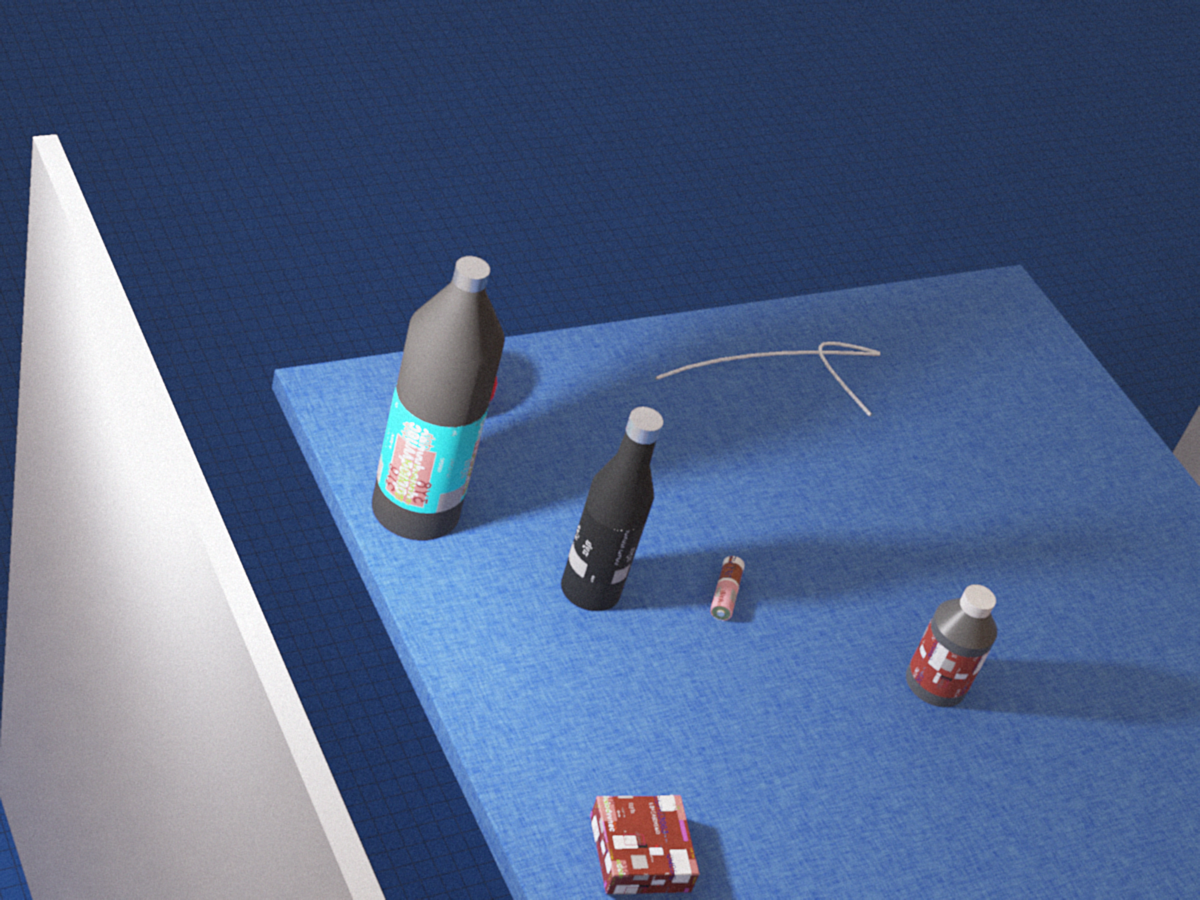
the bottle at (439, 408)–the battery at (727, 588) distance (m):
0.35
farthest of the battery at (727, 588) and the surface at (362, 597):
surface at (362, 597)
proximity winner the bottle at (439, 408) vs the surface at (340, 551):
bottle at (439, 408)
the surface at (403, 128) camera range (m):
3.65
